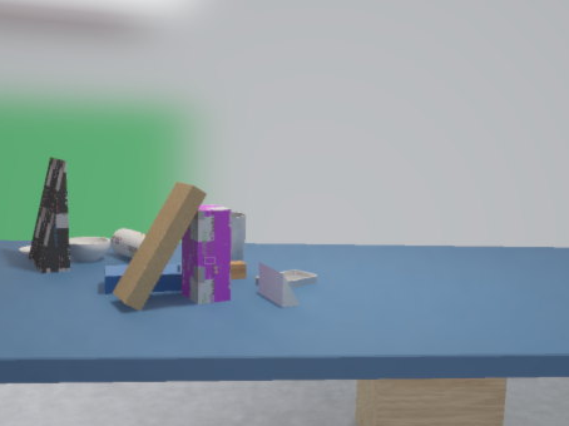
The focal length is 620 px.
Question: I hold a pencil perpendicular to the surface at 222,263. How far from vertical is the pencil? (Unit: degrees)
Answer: Approximately 90°

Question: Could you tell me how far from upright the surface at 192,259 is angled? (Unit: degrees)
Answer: Approximately 0°

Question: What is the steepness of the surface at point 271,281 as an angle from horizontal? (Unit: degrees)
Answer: Approximately 90°

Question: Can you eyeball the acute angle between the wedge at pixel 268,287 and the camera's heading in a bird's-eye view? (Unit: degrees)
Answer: Approximately 25°

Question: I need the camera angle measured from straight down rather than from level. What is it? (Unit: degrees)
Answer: Approximately 83°

